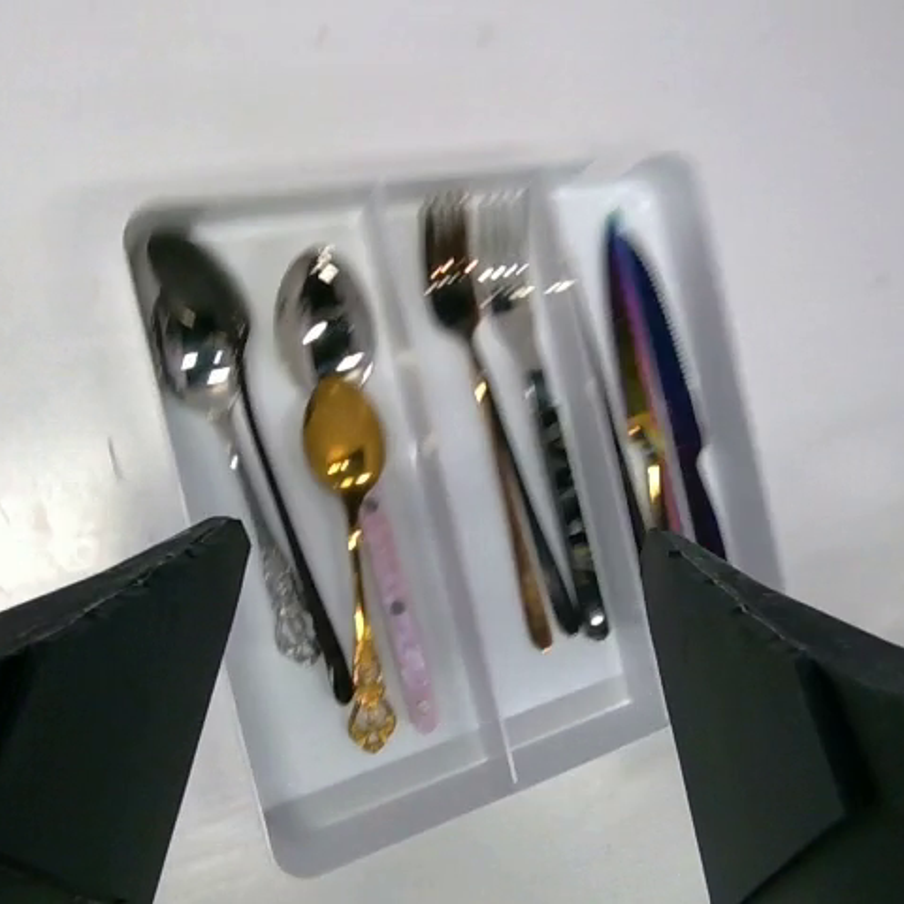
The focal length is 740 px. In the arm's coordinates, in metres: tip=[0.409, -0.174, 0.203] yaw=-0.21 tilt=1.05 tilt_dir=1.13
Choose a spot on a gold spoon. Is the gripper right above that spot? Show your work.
Gold spoon: pixel (341, 428)
Going straight down, the gripper lands at: (304, 544)
Offset right in the image ≈ 0.012 m
Offset up in the image ≈ 0.048 m
Image right, in the arm's axes = (cos(yaw), sin(yaw)) = (cos(-0.21), sin(-0.21)) = (0.978, -0.208)
Image up, in the arm's axes = (-sin(yaw), cos(yaw)) = (0.208, 0.978)
Move = offset right × image right + offset up × image up = 0.012 × (0.978, -0.208) + 0.048 × (0.208, 0.978) = (0.022, 0.044) m
Target = tip + move = (0.409, -0.174) + (0.022, 0.044) = (0.431, -0.130) m
Distance to move = √(0.022² + 0.044²) = 0.049 m
Lined up (within 0.02 m)? 0.049 ≥ 0.02, so no
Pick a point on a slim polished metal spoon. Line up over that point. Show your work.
Slim polished metal spoon: pixel (198, 319)
Going straight down, the gripper lands at: (304, 544)
Offset right in the image ≈ -0.047 m
Offset up in the image ≈ 0.086 m
Image right, in the arm's axes = (cos(yaw), sin(yaw)) = (cos(-0.21), sin(-0.21)) = (0.978, -0.208)
Image up, in the arm's axes = (-sin(yaw), cos(yaw)) = (0.208, 0.978)
Move = offset right × image right + offset up × image up = -0.047 × (0.978, -0.208) + 0.086 × (0.208, 0.978) = (-0.028, 0.094) m
Target = tip + move = (0.409, -0.174) + (-0.028, 0.094) = (0.381, -0.080) m
Distance to move = √((-0.028)² + 0.094²) = 0.098 m
Lined up already (within 0.02 m)? 0.098 ≥ 0.02, so no
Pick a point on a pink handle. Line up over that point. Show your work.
Pink handle: pixel (379, 535)
Going straight down, the gripper lands at: (304, 544)
Offset right in the image ≈ 0.031 m
Offset up in the image ≈ 0.004 m
Image right, in the arm's axes = (cos(yaw), sin(yaw)) = (cos(-0.21), sin(-0.21)) = (0.978, -0.208)
Image up, in the arm's axes = (-sin(yaw), cos(yaw)) = (0.208, 0.978)
Move = offset right × image right + offset up × image up = 0.031 × (0.978, -0.208) + 0.004 × (0.208, 0.978) = (0.031, -0.003) m
Target = tip + move = (0.409, -0.174) + (0.031, -0.003) = (0.440, -0.177) m
Distance to move = √(0.031² + (-0.003)²) = 0.031 m
Lined up already (within 0.02 m)? 0.031 ≥ 0.02, so no
